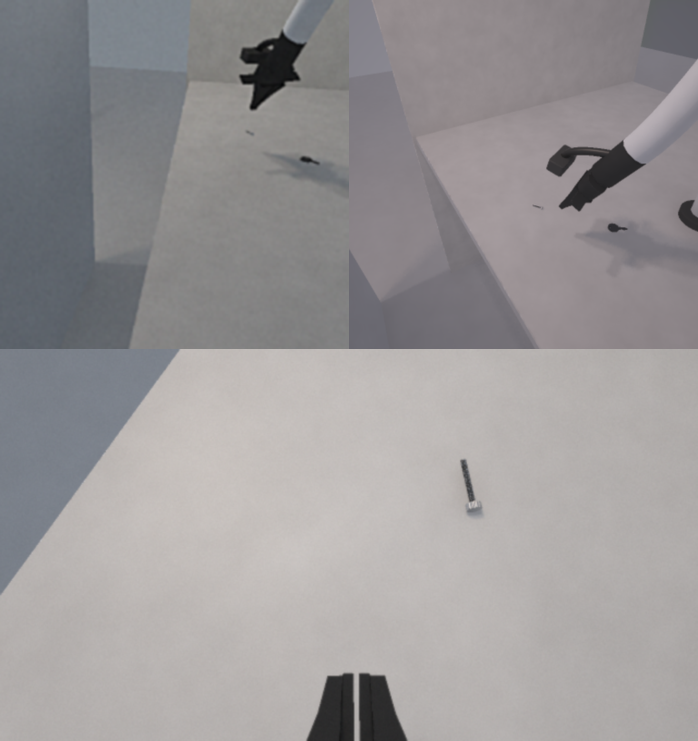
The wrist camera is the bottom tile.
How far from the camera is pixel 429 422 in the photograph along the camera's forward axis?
204 mm

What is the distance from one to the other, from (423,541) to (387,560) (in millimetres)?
19

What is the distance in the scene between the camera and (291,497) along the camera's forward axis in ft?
0.636

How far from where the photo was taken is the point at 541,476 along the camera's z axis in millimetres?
197

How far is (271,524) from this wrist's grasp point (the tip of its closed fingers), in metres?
0.116

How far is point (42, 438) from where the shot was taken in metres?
0.551

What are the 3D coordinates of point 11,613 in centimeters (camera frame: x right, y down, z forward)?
(-14.8, 3.0, 18.0)

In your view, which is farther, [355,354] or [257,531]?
[355,354]

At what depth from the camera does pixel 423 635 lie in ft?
0.581

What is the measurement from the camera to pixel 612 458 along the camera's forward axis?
0.199 m

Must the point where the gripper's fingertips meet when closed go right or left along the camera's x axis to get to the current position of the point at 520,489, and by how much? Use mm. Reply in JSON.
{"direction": "right", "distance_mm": 80}

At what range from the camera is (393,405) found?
20.7cm

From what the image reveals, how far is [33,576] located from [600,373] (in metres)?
0.291

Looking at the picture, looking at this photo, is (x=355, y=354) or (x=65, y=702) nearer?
(x=65, y=702)

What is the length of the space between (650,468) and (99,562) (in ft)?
0.861

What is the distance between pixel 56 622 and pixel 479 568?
7.38 inches

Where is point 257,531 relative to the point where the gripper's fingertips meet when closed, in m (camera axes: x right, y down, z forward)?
(-0.044, -0.038, 0.101)

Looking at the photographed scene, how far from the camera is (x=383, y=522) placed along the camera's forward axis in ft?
0.626

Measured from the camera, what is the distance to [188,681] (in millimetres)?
172

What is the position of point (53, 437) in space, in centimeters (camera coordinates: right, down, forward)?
(-40.7, -14.9, 56.4)

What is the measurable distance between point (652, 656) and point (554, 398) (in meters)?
0.129

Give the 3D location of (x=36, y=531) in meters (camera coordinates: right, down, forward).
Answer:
(-0.464, -0.020, 0.609)

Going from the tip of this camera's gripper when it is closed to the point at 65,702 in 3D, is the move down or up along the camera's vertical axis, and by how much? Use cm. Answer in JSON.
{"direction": "down", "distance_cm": 3.4}

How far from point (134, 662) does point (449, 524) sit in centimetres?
15.1
